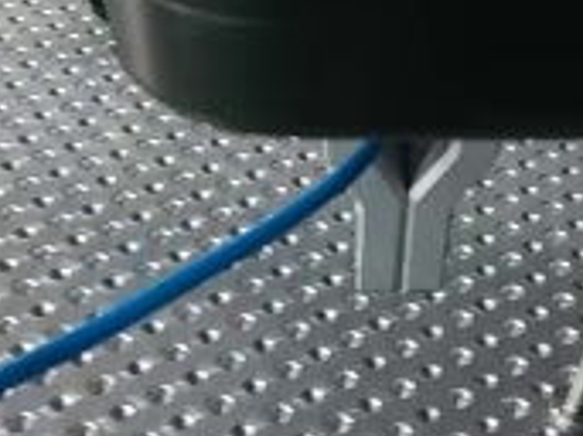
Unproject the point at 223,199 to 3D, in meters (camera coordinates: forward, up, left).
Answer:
(0.432, 0.008, 0.028)

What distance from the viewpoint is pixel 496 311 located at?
1.288 feet

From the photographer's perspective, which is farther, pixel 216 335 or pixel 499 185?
pixel 499 185

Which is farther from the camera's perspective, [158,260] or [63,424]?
[158,260]

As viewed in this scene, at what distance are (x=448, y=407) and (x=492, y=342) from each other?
40 mm

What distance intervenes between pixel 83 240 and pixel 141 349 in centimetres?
6.6

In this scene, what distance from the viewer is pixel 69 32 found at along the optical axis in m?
0.530

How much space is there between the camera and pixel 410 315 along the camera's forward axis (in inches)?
15.44

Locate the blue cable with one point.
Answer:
(15, 369)

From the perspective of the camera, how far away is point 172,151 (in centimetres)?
45.5

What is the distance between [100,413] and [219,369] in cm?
4.3

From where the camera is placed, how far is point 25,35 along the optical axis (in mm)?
522

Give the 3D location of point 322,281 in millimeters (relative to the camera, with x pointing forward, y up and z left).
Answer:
(397, -24, -12)

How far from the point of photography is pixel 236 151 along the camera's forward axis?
0.460 metres

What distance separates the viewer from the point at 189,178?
1.455ft

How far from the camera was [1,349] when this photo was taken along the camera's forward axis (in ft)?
1.164

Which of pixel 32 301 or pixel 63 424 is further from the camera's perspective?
pixel 32 301

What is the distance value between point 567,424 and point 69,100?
10.45 inches
